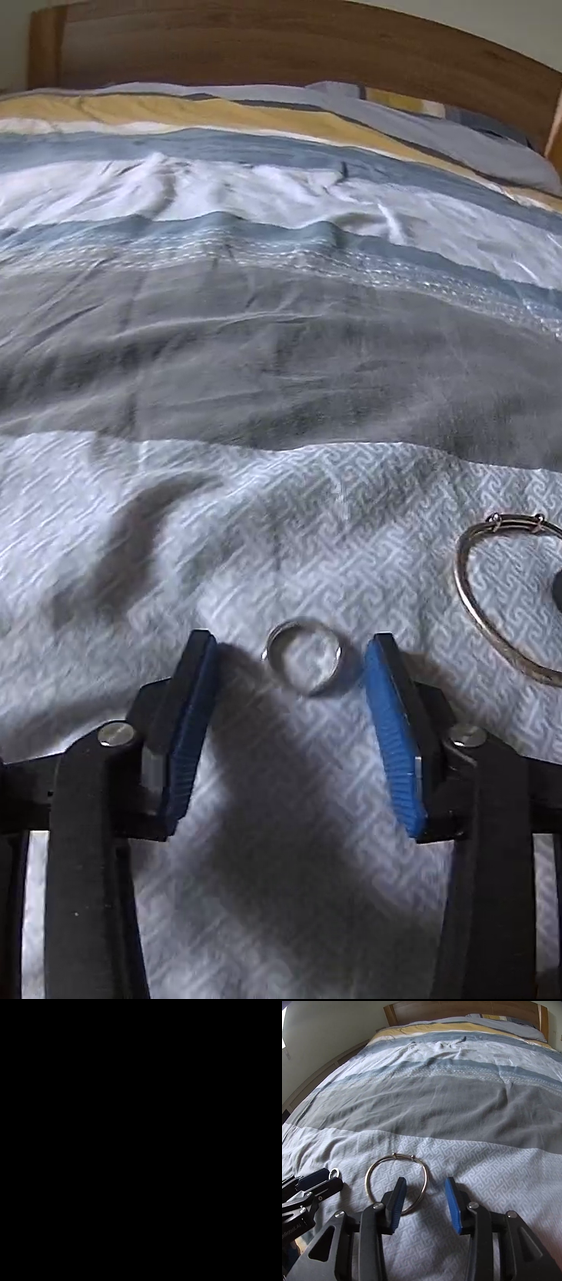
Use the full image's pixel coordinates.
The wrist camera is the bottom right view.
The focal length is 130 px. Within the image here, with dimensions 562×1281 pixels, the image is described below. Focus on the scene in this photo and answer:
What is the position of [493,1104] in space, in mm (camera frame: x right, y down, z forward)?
(101, -53, 163)

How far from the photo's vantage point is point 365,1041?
4.548ft

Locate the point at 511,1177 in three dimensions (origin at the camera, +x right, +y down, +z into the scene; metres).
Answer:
(0.084, 0.034, 0.102)

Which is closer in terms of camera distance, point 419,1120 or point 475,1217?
point 475,1217

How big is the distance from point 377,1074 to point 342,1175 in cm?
30.2

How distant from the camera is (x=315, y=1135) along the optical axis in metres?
0.225

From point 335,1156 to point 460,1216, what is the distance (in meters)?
0.186

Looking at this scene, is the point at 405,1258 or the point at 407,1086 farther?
the point at 407,1086

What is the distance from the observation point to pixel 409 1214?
0.346 ft

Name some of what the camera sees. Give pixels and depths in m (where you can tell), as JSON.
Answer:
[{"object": "pale wall", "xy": [331, 1026]}, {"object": "wide bed", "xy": [449, 1104], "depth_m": 0.179}]

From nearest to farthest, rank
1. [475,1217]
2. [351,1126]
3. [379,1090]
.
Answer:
[475,1217], [351,1126], [379,1090]

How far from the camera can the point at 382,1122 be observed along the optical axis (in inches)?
7.35

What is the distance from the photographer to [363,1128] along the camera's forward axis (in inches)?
7.41

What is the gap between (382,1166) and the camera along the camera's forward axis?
141 mm

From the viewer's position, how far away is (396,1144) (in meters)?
0.156

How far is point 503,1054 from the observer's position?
0.982ft

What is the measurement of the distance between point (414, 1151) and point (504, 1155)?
0.315ft

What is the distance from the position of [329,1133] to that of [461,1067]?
1.009 ft
